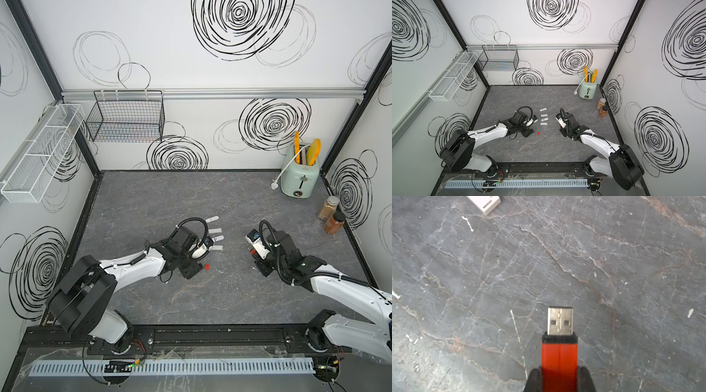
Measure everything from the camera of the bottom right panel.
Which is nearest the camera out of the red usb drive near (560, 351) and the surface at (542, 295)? the red usb drive near (560, 351)
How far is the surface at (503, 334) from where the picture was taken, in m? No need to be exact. about 0.16m
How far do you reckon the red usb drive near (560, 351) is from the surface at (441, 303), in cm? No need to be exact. about 11cm
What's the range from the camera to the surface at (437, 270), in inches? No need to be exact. about 6in
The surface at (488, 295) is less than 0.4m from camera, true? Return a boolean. true
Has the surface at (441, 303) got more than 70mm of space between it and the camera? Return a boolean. true
